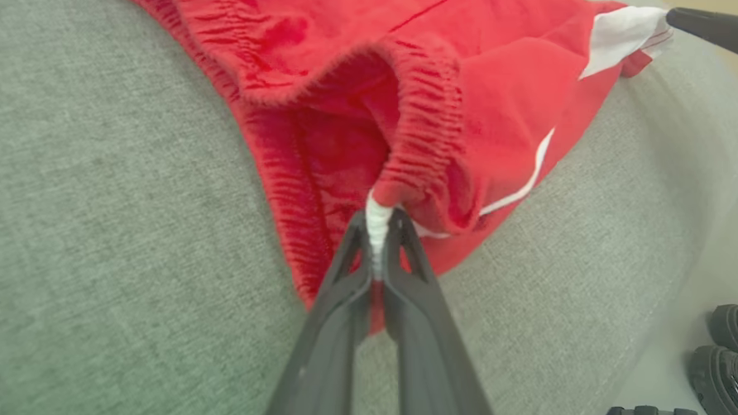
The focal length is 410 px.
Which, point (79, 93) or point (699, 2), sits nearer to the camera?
point (79, 93)

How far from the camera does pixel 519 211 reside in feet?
0.572

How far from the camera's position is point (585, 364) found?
14.7cm

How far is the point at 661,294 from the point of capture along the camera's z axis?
18.5 centimetres

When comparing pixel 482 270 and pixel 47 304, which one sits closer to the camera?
pixel 47 304

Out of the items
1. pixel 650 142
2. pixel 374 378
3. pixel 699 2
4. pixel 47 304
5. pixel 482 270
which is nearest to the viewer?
pixel 47 304

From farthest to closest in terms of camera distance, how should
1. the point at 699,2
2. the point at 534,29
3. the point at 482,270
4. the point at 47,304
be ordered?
1. the point at 699,2
2. the point at 534,29
3. the point at 482,270
4. the point at 47,304

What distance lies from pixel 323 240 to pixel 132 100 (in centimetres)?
7.5

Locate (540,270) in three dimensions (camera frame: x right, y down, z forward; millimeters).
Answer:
(71, 26, 162)

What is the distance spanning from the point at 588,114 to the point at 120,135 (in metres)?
0.218

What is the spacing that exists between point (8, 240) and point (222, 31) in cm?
8.8

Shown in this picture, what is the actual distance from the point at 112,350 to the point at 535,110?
0.146 m

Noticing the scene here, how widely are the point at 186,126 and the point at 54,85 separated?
0.039 m

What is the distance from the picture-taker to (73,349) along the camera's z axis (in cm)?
9.0

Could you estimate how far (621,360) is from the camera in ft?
0.510

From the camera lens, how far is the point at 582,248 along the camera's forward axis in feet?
0.584

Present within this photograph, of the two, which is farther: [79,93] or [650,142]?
[650,142]

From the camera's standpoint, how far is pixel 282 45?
0.148m

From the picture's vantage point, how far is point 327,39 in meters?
0.153

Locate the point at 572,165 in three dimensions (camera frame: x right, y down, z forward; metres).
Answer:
(0.107, -0.022, 0.206)

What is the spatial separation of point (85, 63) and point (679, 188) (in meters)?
0.310

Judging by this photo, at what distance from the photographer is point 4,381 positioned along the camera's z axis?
82mm

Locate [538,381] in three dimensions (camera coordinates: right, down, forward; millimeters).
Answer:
(59, 61, 136)
